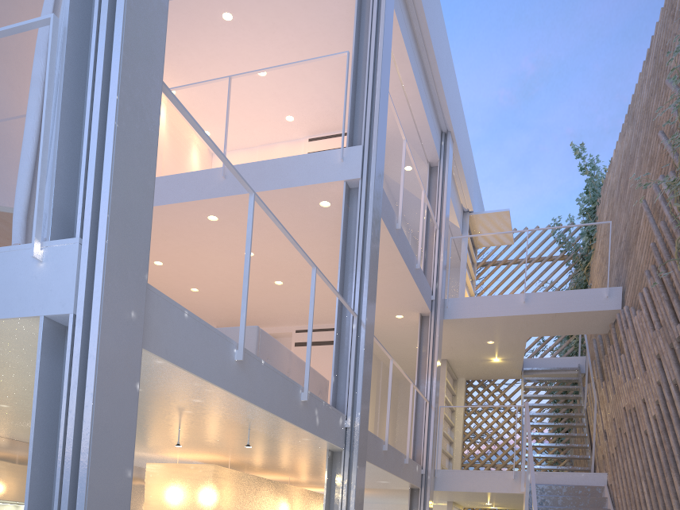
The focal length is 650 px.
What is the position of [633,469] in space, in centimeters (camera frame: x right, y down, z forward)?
(174, 120, 374)

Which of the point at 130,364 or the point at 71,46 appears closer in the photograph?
the point at 130,364

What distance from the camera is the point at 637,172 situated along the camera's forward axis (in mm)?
5042

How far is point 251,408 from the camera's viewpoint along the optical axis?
2247 millimetres

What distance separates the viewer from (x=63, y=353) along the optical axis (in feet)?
4.87

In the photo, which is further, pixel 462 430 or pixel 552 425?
pixel 462 430

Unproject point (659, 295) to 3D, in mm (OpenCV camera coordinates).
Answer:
(1685, 216, 3677)

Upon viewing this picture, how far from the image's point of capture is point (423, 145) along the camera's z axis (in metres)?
5.52

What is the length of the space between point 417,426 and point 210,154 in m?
2.64

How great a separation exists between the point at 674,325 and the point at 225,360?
7.61ft

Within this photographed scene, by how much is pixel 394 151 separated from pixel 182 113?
3.72 metres

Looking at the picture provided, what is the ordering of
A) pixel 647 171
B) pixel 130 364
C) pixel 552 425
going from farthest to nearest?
1. pixel 552 425
2. pixel 647 171
3. pixel 130 364

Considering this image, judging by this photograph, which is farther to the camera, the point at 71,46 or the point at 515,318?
the point at 515,318

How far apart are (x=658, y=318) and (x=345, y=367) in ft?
5.76

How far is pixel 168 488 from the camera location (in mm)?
3428

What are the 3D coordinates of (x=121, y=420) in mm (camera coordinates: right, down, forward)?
(-479, 338, 1398)

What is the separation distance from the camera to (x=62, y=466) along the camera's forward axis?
1.30 meters

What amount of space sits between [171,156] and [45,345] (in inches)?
150

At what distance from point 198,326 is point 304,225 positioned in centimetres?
216

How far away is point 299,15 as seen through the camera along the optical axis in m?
4.46

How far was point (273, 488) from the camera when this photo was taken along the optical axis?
407cm

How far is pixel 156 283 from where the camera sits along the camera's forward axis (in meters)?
4.93

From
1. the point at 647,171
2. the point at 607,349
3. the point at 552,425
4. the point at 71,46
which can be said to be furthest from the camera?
the point at 552,425
